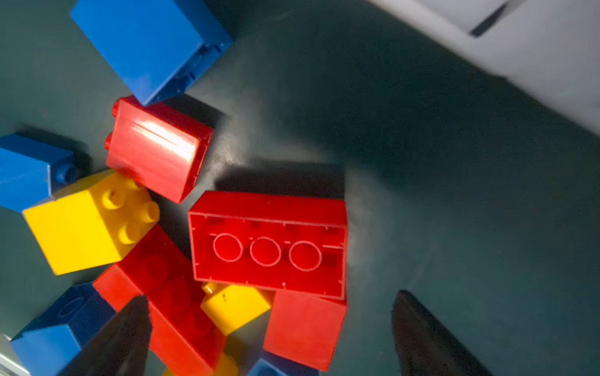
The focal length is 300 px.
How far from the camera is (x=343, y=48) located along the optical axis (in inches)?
4.56

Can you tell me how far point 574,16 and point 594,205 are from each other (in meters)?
0.093

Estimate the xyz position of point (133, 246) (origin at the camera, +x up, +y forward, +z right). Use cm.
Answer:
(-2.5, 13.4, -7.7)

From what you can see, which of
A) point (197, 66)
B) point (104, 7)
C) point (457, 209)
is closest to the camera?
point (104, 7)

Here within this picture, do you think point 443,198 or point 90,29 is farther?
point 443,198

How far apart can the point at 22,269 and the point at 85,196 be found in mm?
112

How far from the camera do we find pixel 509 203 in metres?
0.136

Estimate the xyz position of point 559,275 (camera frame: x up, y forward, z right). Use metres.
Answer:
(-0.032, 0.146, 0.107)

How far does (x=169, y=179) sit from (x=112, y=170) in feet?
0.107

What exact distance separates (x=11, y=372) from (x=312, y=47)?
290mm

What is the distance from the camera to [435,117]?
0.407 feet

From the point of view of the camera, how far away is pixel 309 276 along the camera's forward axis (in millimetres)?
133

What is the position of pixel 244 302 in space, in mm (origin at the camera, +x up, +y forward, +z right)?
(-50, 148, -27)

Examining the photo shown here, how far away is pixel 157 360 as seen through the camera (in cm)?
19.2

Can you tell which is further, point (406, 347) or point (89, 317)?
point (89, 317)

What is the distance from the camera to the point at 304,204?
13.0cm

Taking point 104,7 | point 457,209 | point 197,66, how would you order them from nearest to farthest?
point 104,7 < point 197,66 < point 457,209

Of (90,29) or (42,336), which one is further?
(42,336)

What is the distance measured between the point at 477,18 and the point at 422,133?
0.053m

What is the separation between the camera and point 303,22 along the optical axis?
11.3 centimetres

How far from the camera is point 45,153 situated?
0.442 feet

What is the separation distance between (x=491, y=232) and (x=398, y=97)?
6.8 cm

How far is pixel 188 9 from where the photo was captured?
3.66 inches
